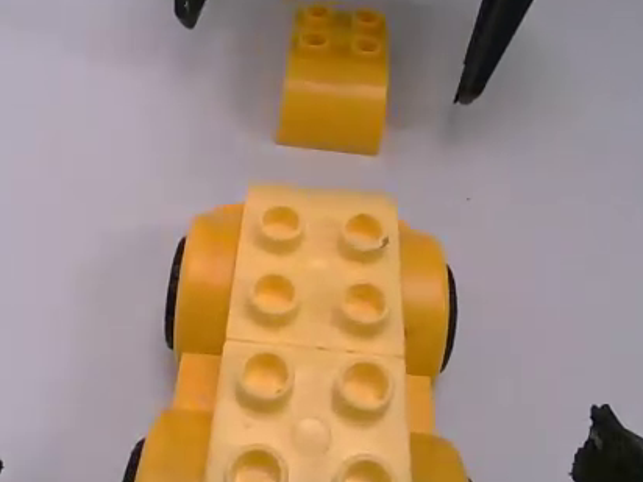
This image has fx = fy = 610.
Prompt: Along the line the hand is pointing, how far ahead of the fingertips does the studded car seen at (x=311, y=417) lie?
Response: 7 mm.

